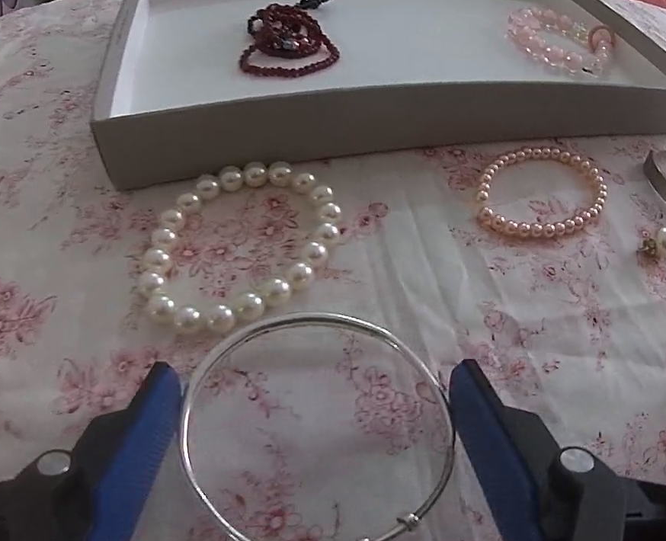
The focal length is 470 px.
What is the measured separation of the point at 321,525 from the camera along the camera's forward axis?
10.6 cm

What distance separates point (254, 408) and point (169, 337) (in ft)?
0.115

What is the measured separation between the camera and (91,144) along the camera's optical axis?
188 mm

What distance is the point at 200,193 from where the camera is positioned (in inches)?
6.50

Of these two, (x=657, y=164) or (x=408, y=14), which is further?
(x=408, y=14)

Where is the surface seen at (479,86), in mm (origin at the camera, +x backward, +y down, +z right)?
(-166, -71, 58)

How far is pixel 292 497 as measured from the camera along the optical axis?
11.0 cm

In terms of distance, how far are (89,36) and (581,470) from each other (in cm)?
34.1

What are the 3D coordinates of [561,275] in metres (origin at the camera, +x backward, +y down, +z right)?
(-0.156, 0.002, 0.083)

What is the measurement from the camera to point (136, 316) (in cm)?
13.9

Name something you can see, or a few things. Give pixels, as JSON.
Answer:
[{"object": "silver bangle", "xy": [317, 436]}]

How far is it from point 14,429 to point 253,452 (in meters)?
0.075

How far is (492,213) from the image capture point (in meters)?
0.166

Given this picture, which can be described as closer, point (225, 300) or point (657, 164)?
point (225, 300)

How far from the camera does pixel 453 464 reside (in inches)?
4.58

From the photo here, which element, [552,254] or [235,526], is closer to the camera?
[235,526]

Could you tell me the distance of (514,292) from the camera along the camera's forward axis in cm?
15.1

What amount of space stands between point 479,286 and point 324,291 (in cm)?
5.2
